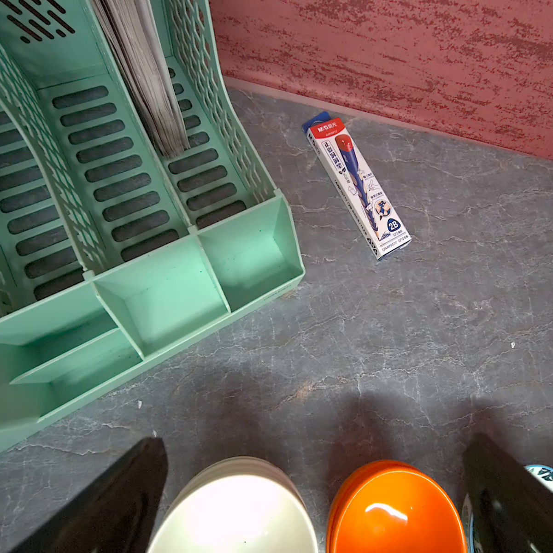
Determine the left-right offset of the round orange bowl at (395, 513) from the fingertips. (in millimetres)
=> Right by 73 mm
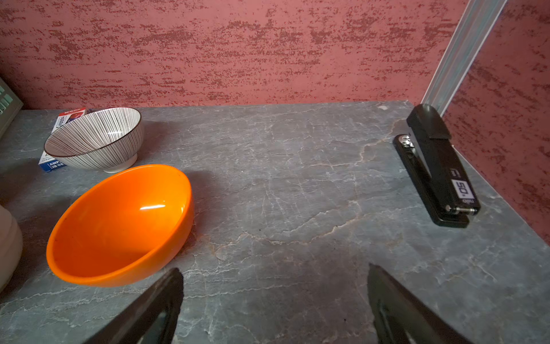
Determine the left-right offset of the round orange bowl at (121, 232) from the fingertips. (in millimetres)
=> Left by 156 mm
